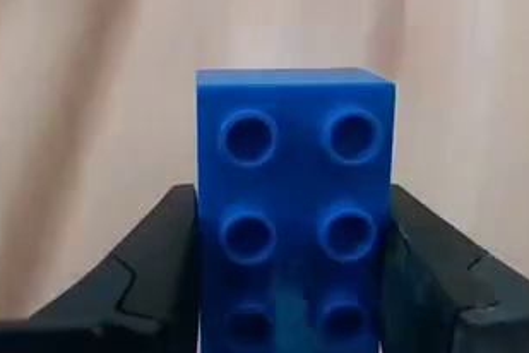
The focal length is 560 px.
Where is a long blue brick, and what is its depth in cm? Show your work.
Location: (295, 124)
Opposite edges: (202, 245), (379, 245)
Apparent size = 379 - 202 = 177 px
Real size: about 2.8 cm
Distance from the camera = focal length * real size / apparent size = 560 * 2.8 / 177 = 8.9 cm
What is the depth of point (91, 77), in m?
0.195
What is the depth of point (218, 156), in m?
0.087
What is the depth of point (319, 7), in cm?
20.5
